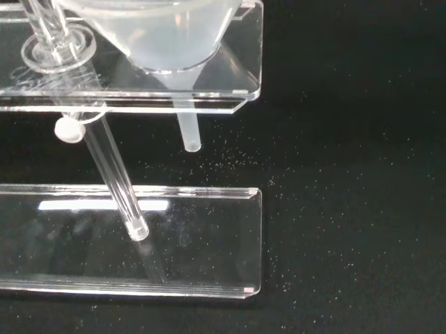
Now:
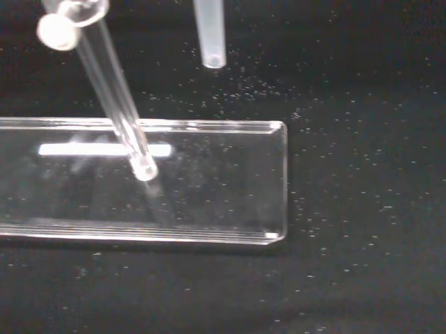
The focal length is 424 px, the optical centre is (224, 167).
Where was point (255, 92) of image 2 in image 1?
[236, 162]
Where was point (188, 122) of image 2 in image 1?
[177, 189]
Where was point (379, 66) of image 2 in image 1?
[343, 140]
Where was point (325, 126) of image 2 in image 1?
[297, 192]
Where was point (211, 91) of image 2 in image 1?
[198, 160]
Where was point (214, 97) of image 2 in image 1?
[201, 166]
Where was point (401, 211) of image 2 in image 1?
[361, 268]
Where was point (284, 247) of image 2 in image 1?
[260, 300]
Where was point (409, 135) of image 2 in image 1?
[368, 200]
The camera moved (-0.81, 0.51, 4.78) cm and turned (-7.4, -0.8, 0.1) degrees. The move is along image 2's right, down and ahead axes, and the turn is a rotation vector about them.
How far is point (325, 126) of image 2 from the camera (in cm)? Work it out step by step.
In image 1: (297, 192)
Lens distortion: small
With the camera's turn undone = (297, 192) rotated by (7.4, 0.8, -0.1) degrees = (303, 137)
Parallax in x = 303 - 325 = -22 px
Pixels from centre = 303 - 224 = 79 px
Depth = (focal length * move right - pixels from centre * move ahead) / parallax = (424 * (-0.81) - 79 * 4.78) / (-22) = (-343.44 - 377.62) / (-22) = -721.06 / (-22) = 32.8 cm
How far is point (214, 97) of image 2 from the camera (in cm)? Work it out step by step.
In image 1: (201, 166)
Lens distortion: small
With the camera's turn undone = (201, 166) rotated by (7.4, 0.8, -0.1) degrees = (207, 111)
Parallax in y = 111 - 97 = 14 px
Pixels from centre = 111 - 167 = -56 px
Depth = (focal length * move down - pixels from centre * move ahead) / parallax = (424 * 0.51 - (-56) * 4.78) / 14 = (216.24 - (-267.68)) / 14 = 483.92 / 14 = 34.6 cm
